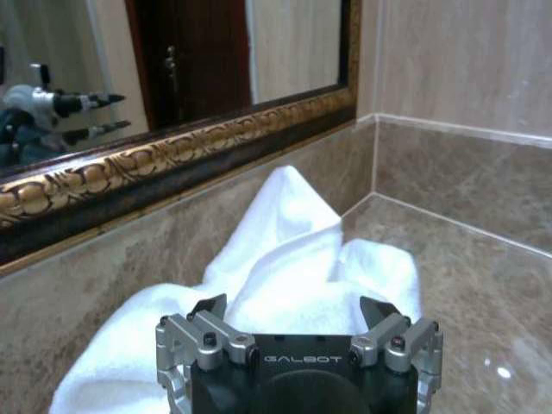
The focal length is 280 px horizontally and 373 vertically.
What's the depth of the point at 421,25 in this frame?
46.5 cm.

How far off is the point at 404,229 from whoever took this picture?
47.6 cm.

Check if the point at 97,238 is closer to camera than the point at 160,272. Return a boolean.
True

The point at 472,57 is how far from the camera?
42.7 cm.

At what distance from the camera does the point at 332,155 appear?
45.5 cm.

